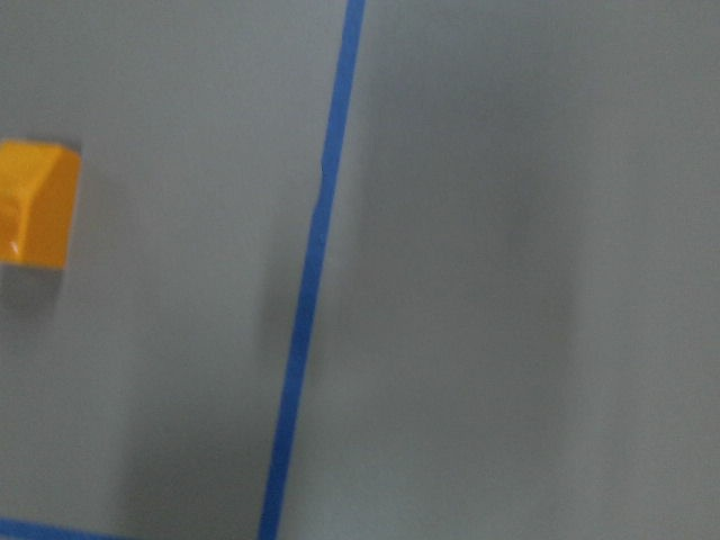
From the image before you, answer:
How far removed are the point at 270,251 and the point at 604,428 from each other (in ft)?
0.662

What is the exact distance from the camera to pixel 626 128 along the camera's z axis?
0.286 m

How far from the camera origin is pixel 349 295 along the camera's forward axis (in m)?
0.280

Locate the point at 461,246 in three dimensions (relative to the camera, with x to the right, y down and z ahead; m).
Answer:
(0.054, -0.012, 0.282)

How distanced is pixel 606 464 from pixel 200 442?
0.706 ft

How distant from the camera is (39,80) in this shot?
28.8 cm

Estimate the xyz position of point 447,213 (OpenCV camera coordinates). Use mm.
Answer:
(47, -30, 283)

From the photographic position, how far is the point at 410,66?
0.288 m

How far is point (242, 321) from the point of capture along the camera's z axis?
10.99 inches

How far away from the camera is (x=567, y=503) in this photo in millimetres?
273

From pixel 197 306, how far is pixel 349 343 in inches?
3.31

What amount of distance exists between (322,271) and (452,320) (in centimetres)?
7.5

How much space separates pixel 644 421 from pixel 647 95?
178mm

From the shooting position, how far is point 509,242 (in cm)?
28.2

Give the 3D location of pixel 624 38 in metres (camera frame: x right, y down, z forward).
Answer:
(0.147, -0.128, 0.290)

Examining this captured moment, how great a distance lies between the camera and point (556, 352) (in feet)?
0.915

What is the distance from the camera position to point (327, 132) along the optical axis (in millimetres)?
286

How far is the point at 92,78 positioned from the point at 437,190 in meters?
0.200
